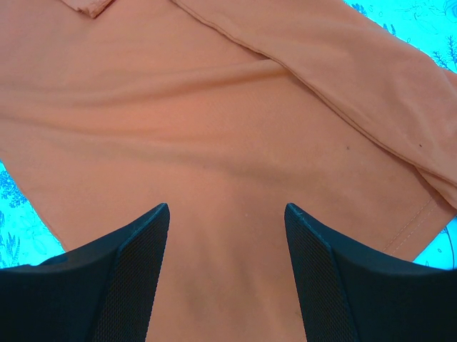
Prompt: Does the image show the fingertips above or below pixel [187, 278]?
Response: above

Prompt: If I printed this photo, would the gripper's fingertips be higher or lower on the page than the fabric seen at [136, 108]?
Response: lower

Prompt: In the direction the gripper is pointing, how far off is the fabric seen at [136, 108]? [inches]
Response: roughly 5.6in

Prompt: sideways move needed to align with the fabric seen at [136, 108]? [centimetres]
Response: left 9.0cm

